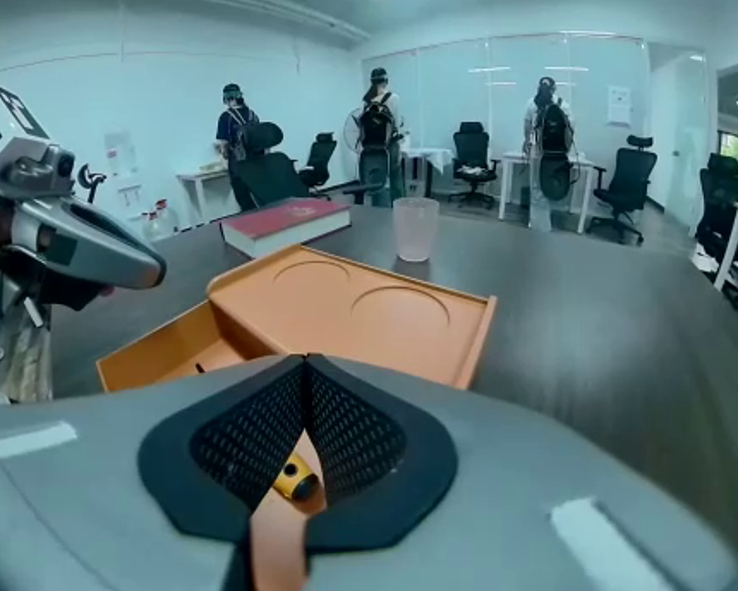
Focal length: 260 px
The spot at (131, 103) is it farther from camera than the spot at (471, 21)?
No
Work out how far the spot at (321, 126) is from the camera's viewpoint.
3.55 m
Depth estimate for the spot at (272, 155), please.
1.29 m
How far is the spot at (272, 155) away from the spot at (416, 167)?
2.82 m
